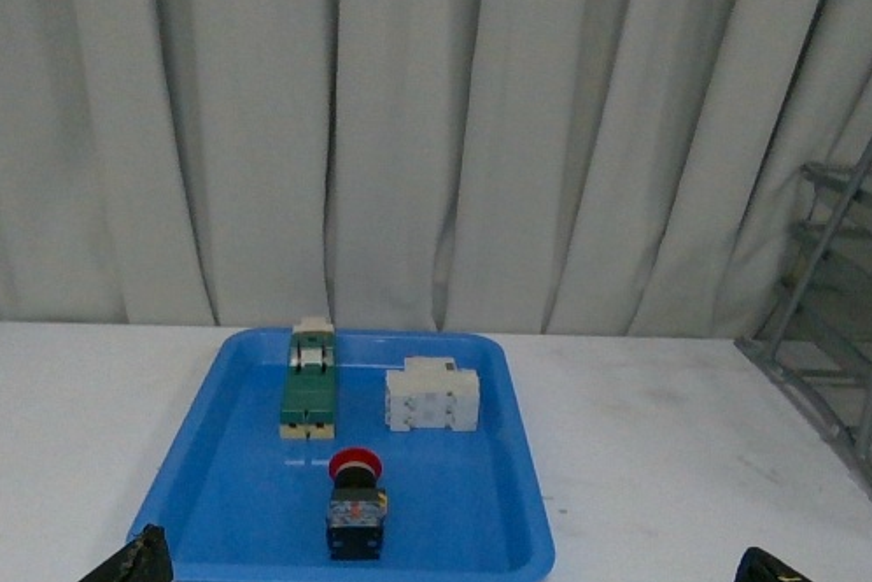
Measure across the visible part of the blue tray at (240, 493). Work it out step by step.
True span ≈ 26.4 cm
Edges: (168, 453), (532, 465)
Span in pixels = √((532 − 168)² + (465 − 453)²) = 364 px
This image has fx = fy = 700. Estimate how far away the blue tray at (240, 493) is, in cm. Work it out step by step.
Distance from the camera = focal length × true span / span in pixels = 700 × 26.4 / 364 = 50.8 cm
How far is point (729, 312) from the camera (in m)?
0.719
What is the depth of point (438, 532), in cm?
48.7
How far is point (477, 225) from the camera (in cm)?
66.0
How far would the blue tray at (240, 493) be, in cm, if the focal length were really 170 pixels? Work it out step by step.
Distance from the camera = focal length × true span / span in pixels = 170 × 26.4 / 364 = 12.3 cm
